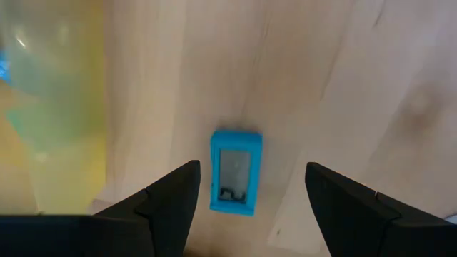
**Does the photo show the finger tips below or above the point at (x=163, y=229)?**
above

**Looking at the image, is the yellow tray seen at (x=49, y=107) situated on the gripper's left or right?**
left

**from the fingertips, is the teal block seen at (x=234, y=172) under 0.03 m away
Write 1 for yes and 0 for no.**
0

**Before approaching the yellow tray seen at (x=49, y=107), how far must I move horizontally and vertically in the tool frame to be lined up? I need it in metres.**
0.122 m left / 0.021 m up

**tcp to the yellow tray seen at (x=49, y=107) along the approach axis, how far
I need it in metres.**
about 0.041 m

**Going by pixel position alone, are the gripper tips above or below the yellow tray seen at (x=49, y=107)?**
below

